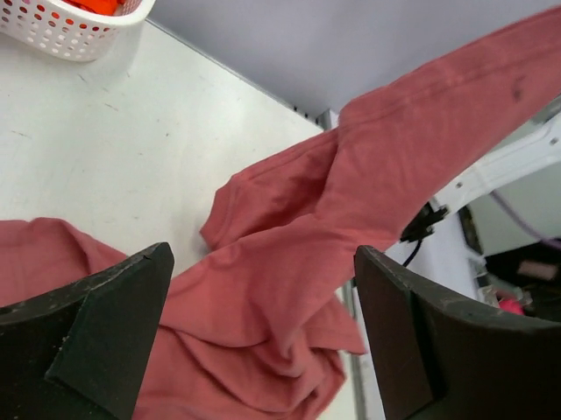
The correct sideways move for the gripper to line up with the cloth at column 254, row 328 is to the left.
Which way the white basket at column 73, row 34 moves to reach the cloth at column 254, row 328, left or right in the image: right.
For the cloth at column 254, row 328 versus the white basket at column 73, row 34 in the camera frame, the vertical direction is down.
